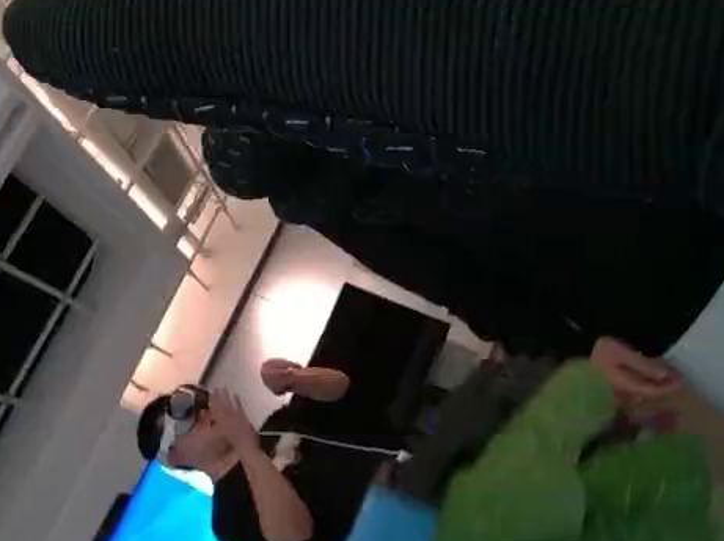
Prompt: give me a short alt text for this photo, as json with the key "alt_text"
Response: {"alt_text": "tilted view of a room with a person wearing a headset, a large black ribbed object above and green shapes in the corner"}

Prompt: is the surface at (231,486) closer than 2 metres to the camera
True or false?
Response: true

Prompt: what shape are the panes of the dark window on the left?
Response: they look roughly rectangular, split up by thin pale bars.

Prompt: Is the point at (233,482) more remote from the camera than the surface at (553,322)? True or false?
Response: true

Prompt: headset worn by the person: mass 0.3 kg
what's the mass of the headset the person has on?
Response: 0.3 kg

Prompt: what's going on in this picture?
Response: a tilted indoor view shows someone in a dark top wearing a headset with their hands raised, with a big black ribbed object filling the top and bright green shapes at the lower right.

